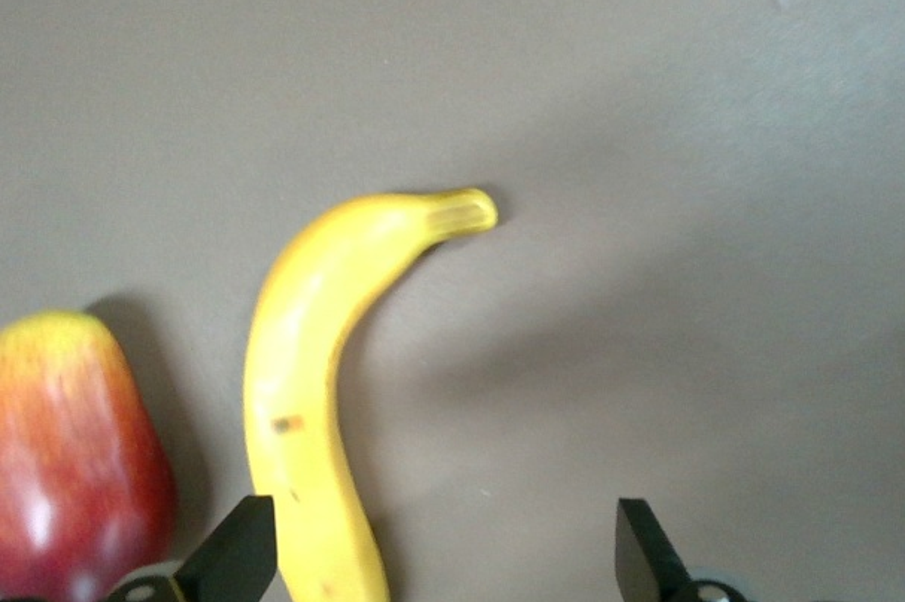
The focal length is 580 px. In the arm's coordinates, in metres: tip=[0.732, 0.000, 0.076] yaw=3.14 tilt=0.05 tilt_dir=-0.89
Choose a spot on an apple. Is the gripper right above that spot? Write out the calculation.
Apple: pixel (87, 486)
Going straight down, the gripper lands at: (464, 447)
Offset right in the image ≈ -0.130 m
Offset up in the image ≈ 0.001 m
Image right, in the arm's axes = (cos(yaw), sin(yaw)) = (cos(3.14), sin(3.14)) = (-1.000, 0.002)
Image up, in the arm's axes = (-sin(yaw), cos(yaw)) = (-0.002, -1.000)
Move = offset right · image right + offset up · image up = -0.130 · (-1.000, 0.002) + 0.001 · (-0.002, -1.000) = (0.130, -0.001) m
Target = tip + move = (0.732, 0.000) + (0.130, -0.001) = (0.862, -0.001) m
Length of the move = √(0.130² + (-0.001)²) = 0.130 m
Lined up (within 0.02 m)? 0.130 ≥ 0.02, so no
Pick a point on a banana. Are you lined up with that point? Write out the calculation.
Banana: pixel (349, 255)
Going straight down, the gripper lands at: (464, 447)
Offset right in the image ≈ -0.036 m
Offset up in the image ≈ 0.081 m
Image right, in the arm's axes = (cos(yaw), sin(yaw)) = (cos(3.14), sin(3.14)) = (-1.000, 0.002)
Image up, in the arm's axes = (-sin(yaw), cos(yaw)) = (-0.002, -1.000)
Move = offset right · image right + offset up · image up = -0.036 · (-1.000, 0.002) + 0.081 · (-0.002, -1.000) = (0.036, -0.081) m
Target = tip + move = (0.732, 0.000) + (0.036, -0.081) = (0.768, -0.081) m
Length of the move = √(0.036² + (-0.081)²) = 0.089 m
Lined up (within 0.02 m)? 0.089 ≥ 0.02, so no
